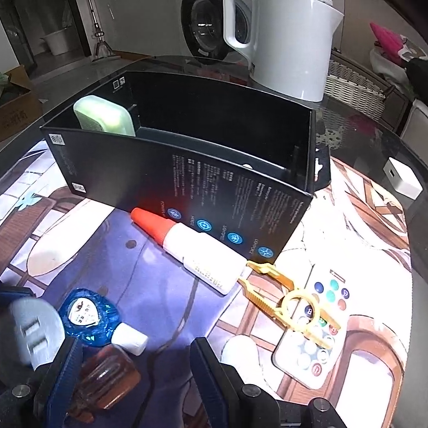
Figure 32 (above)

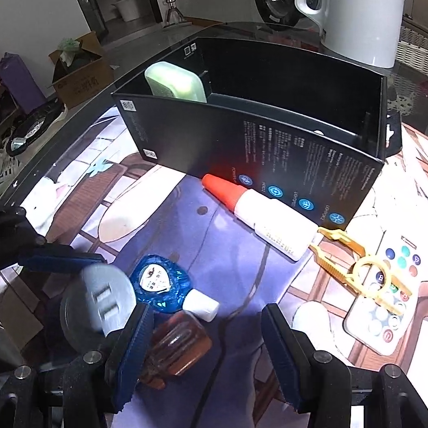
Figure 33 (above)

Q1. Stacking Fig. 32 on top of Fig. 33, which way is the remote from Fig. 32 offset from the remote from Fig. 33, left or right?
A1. left

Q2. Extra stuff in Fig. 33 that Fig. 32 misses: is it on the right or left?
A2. left

